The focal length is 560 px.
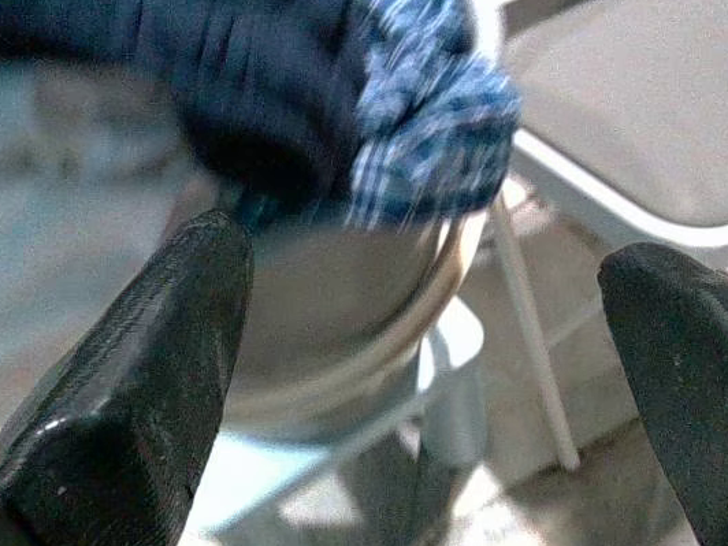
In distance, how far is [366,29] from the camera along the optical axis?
10.52 inches

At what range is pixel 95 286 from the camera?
6.62 inches

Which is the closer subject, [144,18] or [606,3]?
[144,18]

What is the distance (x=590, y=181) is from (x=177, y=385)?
427 mm

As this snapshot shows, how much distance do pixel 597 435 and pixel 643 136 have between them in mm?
437

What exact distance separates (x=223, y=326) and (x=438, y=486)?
691mm

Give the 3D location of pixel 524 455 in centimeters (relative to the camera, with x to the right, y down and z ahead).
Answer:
(21.1, 23.8, 72.4)

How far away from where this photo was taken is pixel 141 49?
5.84 inches

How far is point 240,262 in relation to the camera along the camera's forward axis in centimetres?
9.7

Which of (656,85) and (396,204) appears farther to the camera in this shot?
(656,85)

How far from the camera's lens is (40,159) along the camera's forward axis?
0.155 metres

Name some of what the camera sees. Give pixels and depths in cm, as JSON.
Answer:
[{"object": "pail wall", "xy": [345, 311], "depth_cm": 29.6}, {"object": "checked cloth", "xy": [431, 118], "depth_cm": 21.0}]

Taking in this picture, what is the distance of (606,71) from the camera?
0.509m

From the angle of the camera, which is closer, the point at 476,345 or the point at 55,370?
the point at 55,370

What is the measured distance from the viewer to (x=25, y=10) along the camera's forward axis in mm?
136

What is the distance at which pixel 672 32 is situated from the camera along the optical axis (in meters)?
0.541

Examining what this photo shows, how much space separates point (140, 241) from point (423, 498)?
2.060ft

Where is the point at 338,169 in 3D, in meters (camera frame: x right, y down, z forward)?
(-0.009, -0.035, 0.187)
